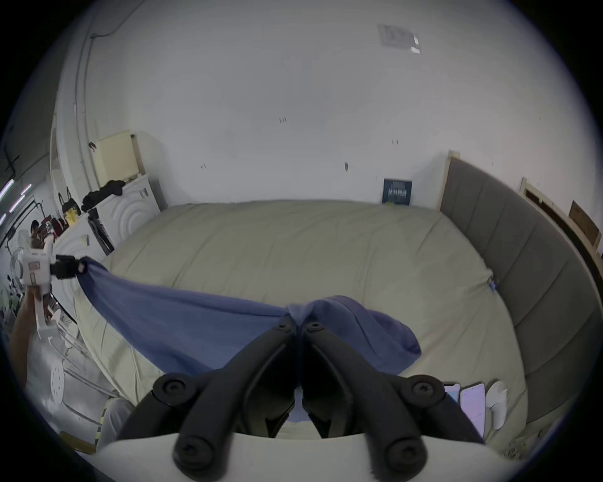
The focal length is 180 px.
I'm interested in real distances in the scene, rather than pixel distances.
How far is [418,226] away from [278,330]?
805 millimetres

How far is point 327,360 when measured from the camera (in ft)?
0.214

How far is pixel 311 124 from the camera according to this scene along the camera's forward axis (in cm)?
83.0

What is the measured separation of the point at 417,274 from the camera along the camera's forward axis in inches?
18.55

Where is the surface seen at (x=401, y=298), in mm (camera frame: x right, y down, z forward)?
(270, 156, 418)

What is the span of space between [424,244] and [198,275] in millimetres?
841

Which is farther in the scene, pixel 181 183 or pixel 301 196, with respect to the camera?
pixel 181 183

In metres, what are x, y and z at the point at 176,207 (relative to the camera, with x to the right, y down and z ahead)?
(-0.999, -0.269, 1.188)

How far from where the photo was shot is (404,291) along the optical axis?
43.4 centimetres

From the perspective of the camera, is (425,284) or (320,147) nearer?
(425,284)

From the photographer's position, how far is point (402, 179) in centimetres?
88.6

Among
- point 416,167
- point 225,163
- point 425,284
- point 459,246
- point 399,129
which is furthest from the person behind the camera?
point 225,163

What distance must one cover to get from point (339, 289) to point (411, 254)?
296 millimetres

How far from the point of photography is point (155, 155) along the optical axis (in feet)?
3.574

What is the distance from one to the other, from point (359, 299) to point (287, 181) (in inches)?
32.98

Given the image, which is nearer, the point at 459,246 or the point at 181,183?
the point at 459,246

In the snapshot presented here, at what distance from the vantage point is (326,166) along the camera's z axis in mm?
955

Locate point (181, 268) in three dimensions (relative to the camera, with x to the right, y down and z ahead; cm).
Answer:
(-47.7, 10.9, 59.6)

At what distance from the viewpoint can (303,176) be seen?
1017 millimetres

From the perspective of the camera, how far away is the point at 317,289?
0.487m

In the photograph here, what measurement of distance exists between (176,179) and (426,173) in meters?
1.816

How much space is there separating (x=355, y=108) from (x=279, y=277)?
0.890m

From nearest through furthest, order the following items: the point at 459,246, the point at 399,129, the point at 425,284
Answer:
the point at 425,284, the point at 459,246, the point at 399,129
